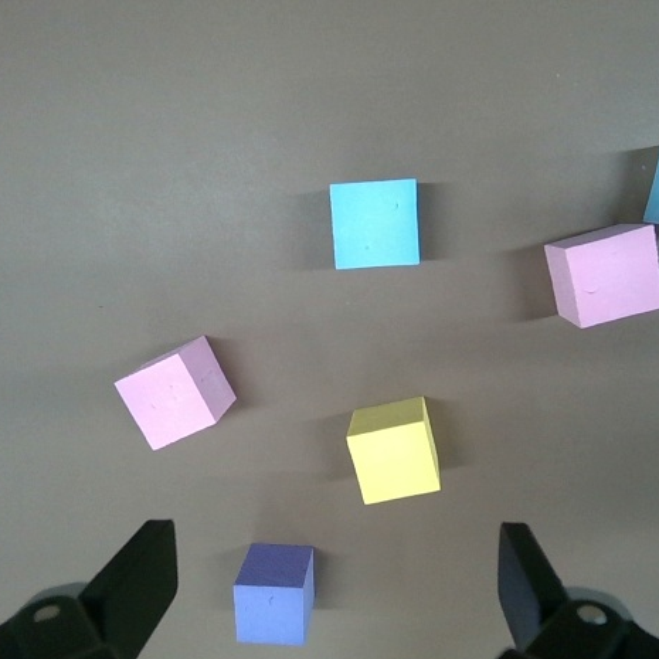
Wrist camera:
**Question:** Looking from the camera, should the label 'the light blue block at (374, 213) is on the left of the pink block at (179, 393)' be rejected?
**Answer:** yes

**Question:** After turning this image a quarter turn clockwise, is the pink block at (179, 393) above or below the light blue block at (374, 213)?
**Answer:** above

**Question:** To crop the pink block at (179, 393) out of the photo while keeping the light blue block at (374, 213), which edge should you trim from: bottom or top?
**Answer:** bottom

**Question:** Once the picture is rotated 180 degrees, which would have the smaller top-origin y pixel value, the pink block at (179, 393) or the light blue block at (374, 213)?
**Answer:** the pink block

